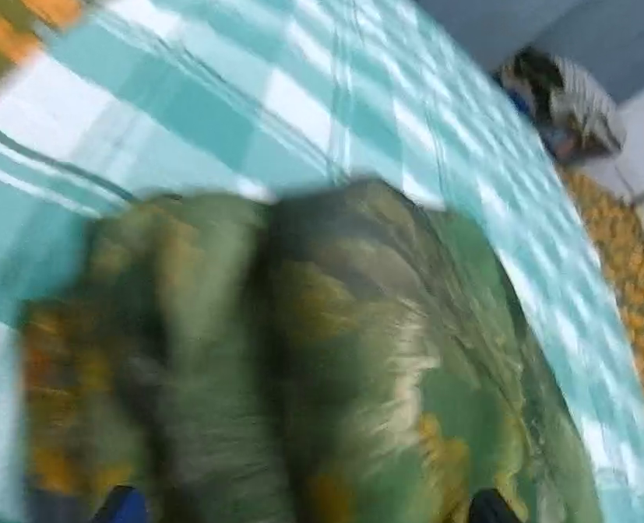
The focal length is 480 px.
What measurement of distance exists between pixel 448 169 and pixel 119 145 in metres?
0.476

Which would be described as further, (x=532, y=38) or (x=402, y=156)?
(x=532, y=38)

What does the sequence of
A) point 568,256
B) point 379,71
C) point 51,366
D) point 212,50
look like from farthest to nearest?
point 568,256 > point 379,71 > point 212,50 > point 51,366

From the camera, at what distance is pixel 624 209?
5.962ft

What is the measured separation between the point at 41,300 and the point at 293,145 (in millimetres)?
249

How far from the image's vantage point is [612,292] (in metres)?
1.208

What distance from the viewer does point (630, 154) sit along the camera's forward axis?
222.7 centimetres

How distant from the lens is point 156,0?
1.235 ft

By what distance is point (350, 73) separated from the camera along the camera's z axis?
1.890ft

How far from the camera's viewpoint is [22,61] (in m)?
0.228

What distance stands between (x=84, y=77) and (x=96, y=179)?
0.285ft

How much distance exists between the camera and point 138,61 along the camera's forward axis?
30.0 cm

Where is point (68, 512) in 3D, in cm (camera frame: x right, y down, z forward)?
(-8.0, 7.5, 12.0)

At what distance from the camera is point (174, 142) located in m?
0.278

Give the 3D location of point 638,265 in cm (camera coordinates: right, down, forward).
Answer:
(106.5, -4.4, 138.0)

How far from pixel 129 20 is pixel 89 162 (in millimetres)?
176

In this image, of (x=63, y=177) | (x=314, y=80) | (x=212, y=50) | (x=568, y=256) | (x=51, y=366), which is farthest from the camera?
(x=568, y=256)

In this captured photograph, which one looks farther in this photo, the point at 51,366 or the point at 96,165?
the point at 96,165

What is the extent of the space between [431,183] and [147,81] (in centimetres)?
35.0

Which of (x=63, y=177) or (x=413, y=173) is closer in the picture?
(x=63, y=177)

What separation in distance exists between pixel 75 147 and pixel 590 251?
4.515 feet

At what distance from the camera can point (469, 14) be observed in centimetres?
209.0

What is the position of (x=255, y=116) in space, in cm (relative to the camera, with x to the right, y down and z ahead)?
(-5.0, -11.5, 36.2)
